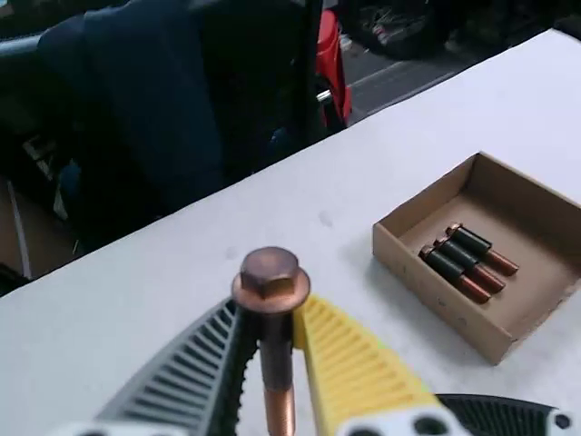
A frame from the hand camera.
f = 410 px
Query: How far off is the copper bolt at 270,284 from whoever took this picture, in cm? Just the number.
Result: 11.5
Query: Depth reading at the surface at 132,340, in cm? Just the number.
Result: 43.3
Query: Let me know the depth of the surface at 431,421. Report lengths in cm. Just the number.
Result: 7.4
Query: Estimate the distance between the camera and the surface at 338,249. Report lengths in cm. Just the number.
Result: 45.6
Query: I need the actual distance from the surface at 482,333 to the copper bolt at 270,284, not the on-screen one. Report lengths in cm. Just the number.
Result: 30.5
